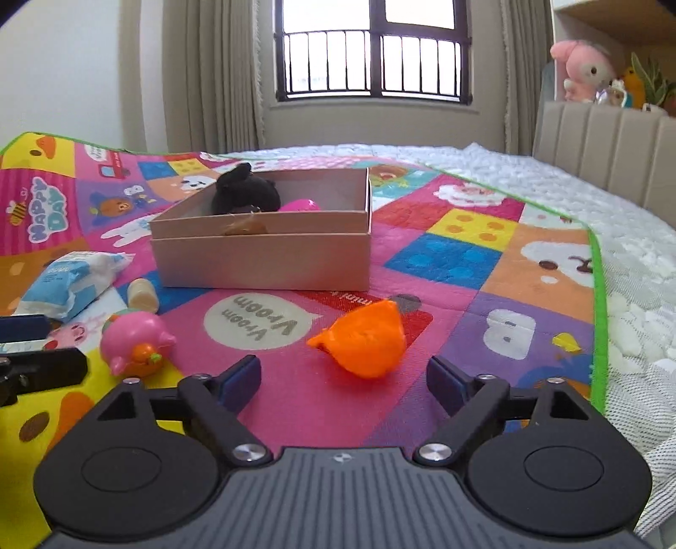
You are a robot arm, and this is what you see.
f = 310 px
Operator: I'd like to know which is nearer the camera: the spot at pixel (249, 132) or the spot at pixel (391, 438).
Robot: the spot at pixel (391, 438)
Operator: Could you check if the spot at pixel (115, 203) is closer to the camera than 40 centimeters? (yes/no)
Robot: no
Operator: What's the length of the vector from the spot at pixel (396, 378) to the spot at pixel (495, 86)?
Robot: approx. 237.0 centimeters
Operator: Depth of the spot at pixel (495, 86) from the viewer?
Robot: approx. 171.1 centimeters
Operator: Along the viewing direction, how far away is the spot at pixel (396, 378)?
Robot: approx. 16.5 centimeters
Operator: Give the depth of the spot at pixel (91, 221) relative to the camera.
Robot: approx. 46.1 centimeters
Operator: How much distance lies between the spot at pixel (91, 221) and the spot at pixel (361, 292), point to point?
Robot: approx. 56.0 centimeters
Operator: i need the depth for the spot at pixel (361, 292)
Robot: approx. 25.5 centimeters
